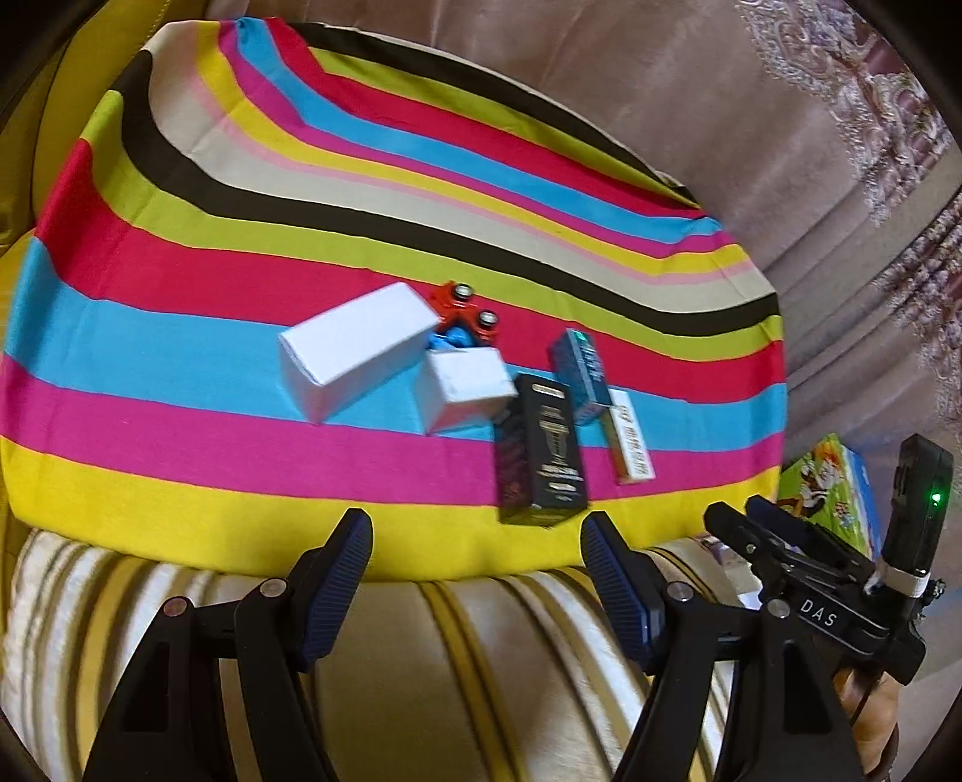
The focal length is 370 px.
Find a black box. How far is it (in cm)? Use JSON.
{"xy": [539, 471], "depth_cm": 19.0}
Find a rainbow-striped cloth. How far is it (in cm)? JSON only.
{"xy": [258, 175], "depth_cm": 24.9}
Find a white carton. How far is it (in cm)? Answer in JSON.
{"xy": [349, 349], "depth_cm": 17.0}
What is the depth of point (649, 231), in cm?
54.6
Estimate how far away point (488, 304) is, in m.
0.298
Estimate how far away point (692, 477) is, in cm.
32.3
